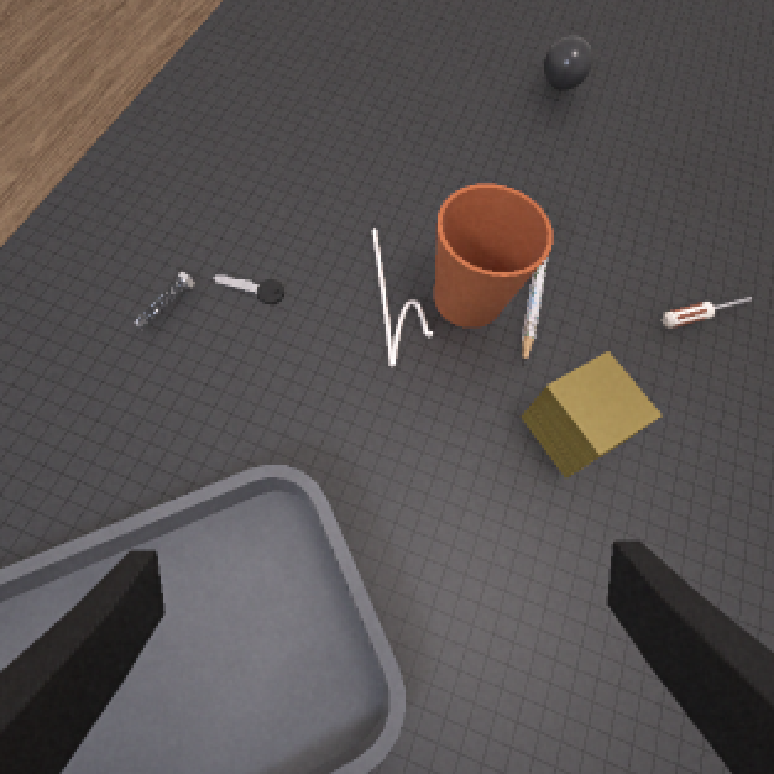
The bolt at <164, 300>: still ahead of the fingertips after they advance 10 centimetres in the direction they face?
Yes
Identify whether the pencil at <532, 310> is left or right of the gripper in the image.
Right
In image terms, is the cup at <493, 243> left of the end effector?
No
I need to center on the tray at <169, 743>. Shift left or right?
Left
